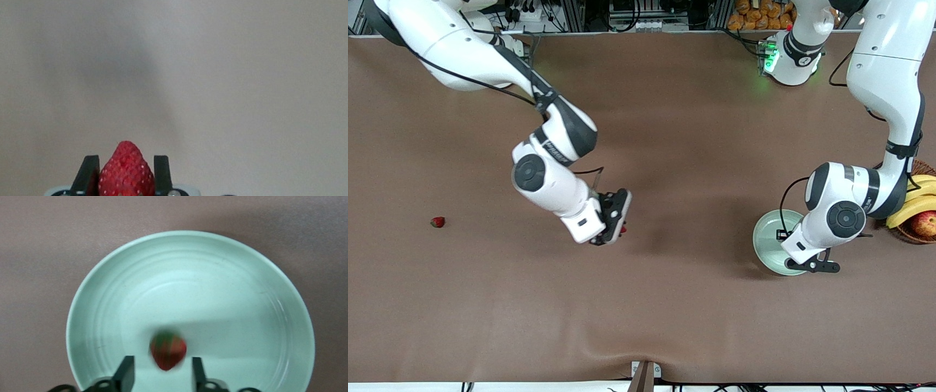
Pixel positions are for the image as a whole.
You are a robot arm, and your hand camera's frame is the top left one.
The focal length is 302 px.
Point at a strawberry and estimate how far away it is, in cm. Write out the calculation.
Position in the image: (127, 190)
Edges: (98, 179), (154, 179)
Span in the image = 154 - 98 = 56 px
Physical span ≈ 2.6 cm
Depth = focal length · physical span / span in the image = 302 · 2.6 / 56 = 14.0 cm
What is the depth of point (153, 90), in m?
0.306
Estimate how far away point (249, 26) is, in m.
0.314
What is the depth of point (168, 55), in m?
0.314
